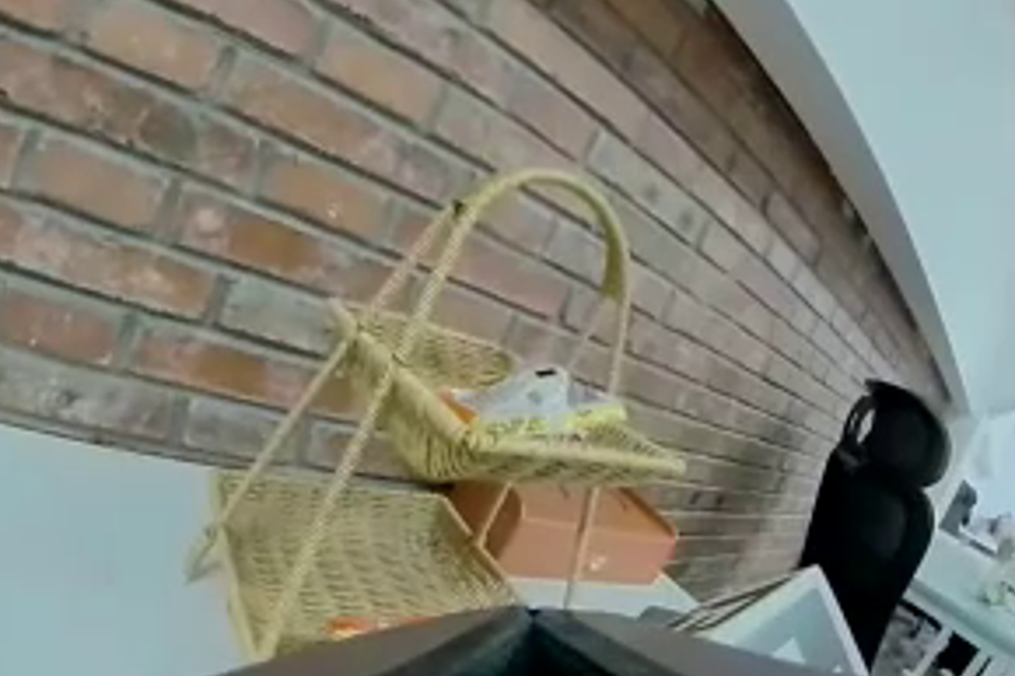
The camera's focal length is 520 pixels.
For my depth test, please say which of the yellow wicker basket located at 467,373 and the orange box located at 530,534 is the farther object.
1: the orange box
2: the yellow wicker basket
1: the orange box
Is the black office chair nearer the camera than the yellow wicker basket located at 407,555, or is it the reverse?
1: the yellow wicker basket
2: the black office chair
1: the yellow wicker basket
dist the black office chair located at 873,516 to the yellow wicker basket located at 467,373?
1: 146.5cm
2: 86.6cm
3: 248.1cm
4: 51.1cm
2: 86.6cm
